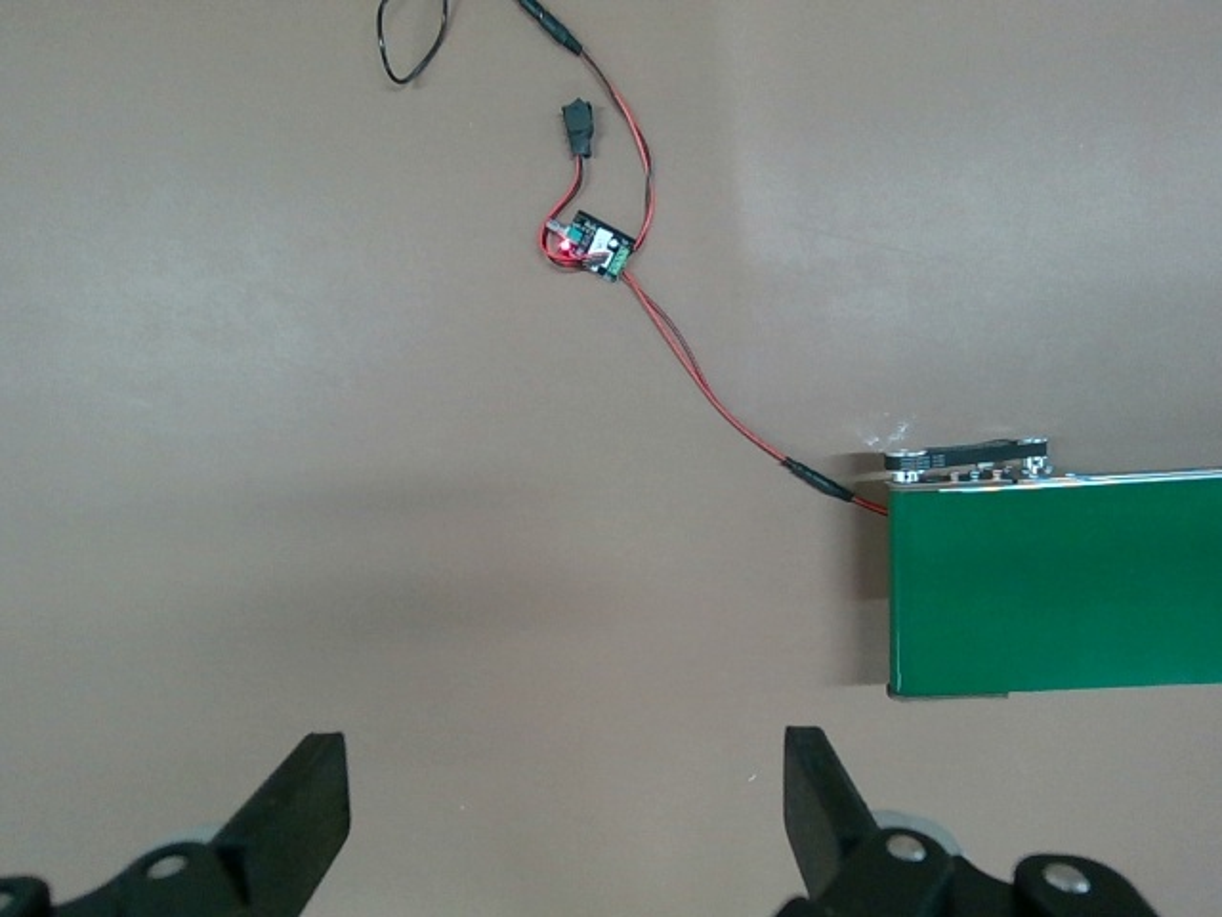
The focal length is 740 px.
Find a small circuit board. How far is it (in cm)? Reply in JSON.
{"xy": [596, 243], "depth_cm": 54.6}
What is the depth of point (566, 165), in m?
0.549
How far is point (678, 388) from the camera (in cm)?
57.0
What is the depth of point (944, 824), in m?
0.613
